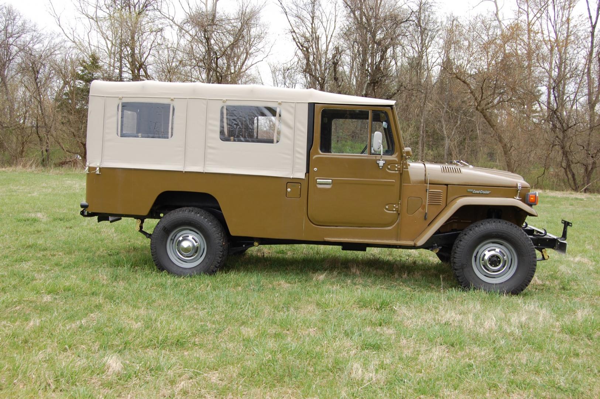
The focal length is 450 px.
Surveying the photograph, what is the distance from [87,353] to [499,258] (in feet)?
14.2

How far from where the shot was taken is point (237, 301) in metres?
4.54

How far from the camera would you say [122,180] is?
18.1 feet

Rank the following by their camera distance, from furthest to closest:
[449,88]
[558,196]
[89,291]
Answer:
1. [449,88]
2. [558,196]
3. [89,291]

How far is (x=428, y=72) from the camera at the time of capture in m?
25.7

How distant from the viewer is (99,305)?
4.34 m

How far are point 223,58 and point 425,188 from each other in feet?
61.1

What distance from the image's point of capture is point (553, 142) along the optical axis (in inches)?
848

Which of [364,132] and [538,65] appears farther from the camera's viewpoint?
[538,65]

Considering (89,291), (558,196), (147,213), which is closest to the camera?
(89,291)

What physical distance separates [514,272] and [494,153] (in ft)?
70.0

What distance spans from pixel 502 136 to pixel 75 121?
22692 millimetres

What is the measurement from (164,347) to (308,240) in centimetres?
235

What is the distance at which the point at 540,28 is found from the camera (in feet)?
69.9

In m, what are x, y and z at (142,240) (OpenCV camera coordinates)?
(-2.68, 0.70, 7.67)

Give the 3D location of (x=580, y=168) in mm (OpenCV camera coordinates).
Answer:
(13922, -1550, 22359)

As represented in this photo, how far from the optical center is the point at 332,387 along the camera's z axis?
2.98 m

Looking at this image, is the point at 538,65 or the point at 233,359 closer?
the point at 233,359

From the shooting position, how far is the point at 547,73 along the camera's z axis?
2094 centimetres

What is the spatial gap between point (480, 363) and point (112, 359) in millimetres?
2694

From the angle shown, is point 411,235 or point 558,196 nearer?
point 411,235

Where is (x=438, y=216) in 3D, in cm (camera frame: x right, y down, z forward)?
(163, 20, 531)

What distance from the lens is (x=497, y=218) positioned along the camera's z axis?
5551mm
